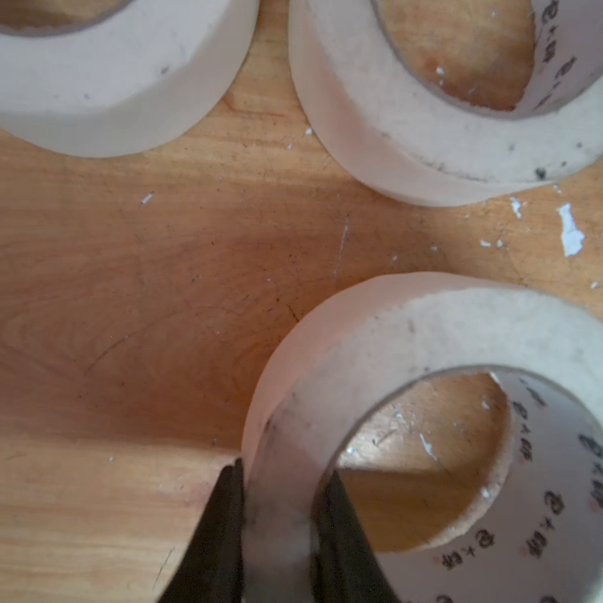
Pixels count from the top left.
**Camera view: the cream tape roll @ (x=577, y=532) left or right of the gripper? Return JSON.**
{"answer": "right"}

